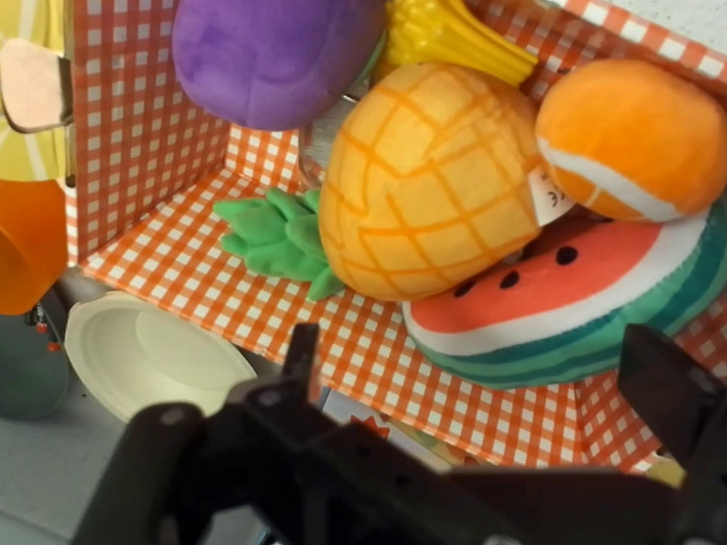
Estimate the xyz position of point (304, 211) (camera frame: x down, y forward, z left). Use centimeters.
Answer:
(-2.8, 25.2, 2.7)

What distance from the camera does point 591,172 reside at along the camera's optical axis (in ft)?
0.511

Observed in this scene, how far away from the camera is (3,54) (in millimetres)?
192

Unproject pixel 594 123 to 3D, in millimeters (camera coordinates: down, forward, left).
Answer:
(-41, 151, -62)

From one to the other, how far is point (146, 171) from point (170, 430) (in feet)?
0.589

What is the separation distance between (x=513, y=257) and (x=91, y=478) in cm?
43.7

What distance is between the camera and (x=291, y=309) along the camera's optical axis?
26.1 cm

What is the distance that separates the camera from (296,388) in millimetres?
123

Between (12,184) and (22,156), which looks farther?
(12,184)

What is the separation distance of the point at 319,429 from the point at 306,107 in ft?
0.491

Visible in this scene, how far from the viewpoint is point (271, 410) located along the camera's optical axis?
0.111 m

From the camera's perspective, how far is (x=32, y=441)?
0.487m

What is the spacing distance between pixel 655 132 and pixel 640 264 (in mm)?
49

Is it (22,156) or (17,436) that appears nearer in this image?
(22,156)

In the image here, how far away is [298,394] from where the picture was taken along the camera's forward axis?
11.9cm

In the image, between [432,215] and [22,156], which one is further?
[22,156]

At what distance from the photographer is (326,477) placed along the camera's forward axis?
0.293 ft

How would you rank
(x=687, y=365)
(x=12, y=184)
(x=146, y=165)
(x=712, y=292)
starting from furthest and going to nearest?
(x=12, y=184) → (x=146, y=165) → (x=712, y=292) → (x=687, y=365)

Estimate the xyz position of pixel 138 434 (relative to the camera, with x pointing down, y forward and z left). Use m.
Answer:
(0.030, 0.103, 0.042)

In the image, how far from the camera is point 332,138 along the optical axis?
25.6cm

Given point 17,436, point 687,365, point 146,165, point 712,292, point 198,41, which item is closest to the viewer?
point 687,365

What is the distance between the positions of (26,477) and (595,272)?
0.490m

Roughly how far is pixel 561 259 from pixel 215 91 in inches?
5.62
